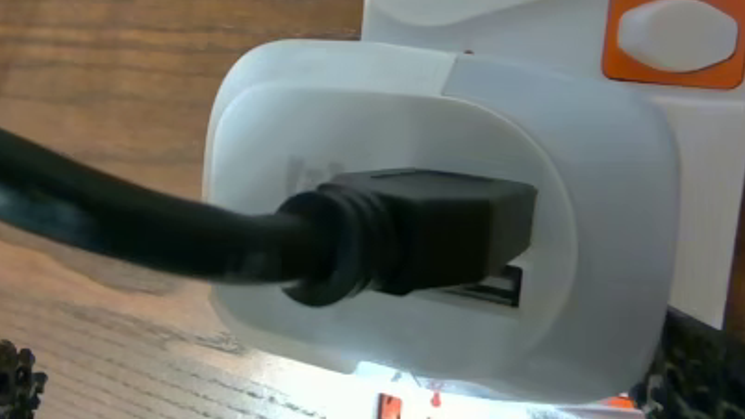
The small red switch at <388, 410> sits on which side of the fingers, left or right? right
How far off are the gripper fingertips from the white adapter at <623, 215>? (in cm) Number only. 5.3
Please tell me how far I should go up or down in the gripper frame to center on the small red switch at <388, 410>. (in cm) down 2.2
